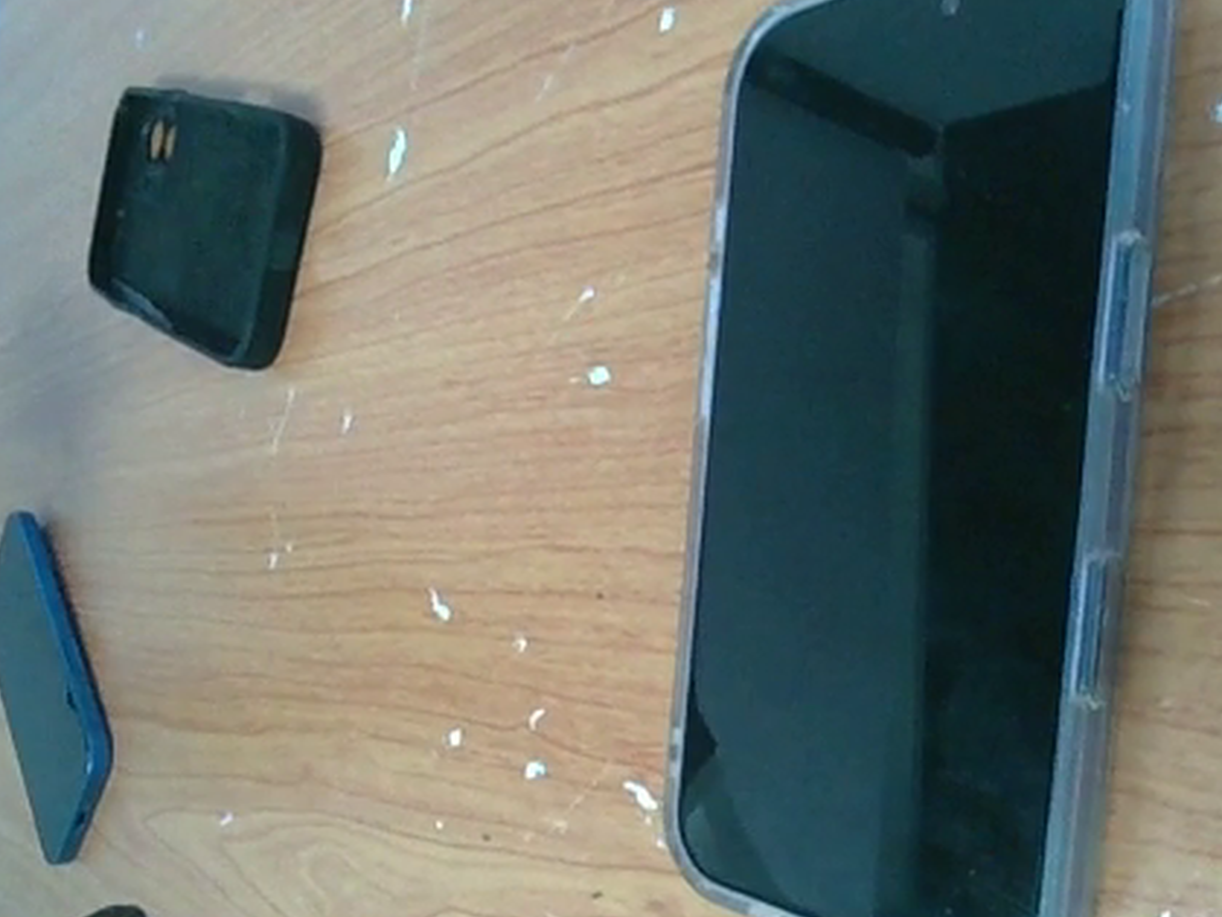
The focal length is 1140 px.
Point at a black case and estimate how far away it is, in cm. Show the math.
Position in the image: (205, 196)
Endpoints: (177, 337), (224, 103)
Apparent span = √((224 - 177)² + (337 - 103)²) = 239 px
Actual span ≈ 7.6 cm
Depth = focal length × actual span / apparent span = 1140 × 7.6 / 239 = 36.3 cm
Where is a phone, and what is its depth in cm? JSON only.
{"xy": [941, 144], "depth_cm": 16.5}
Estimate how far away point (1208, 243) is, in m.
0.148
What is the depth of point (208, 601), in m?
0.365
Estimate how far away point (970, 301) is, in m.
0.161
